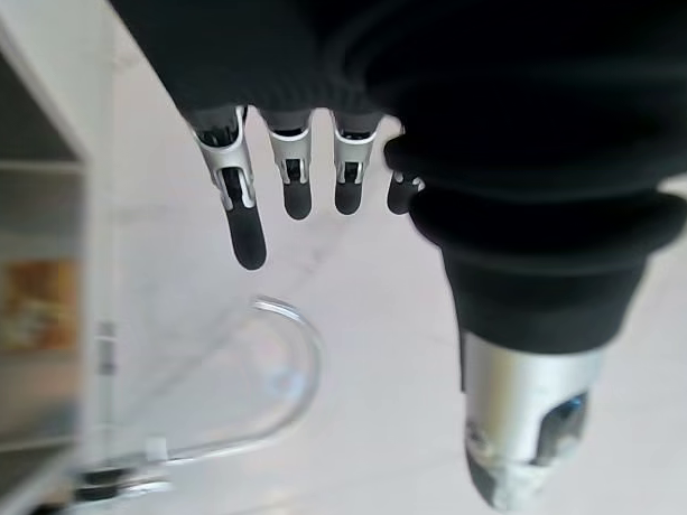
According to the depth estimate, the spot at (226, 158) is 0.12 metres from the camera.
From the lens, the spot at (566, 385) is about 0.06 metres away.
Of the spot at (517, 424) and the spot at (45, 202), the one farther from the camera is the spot at (45, 202).
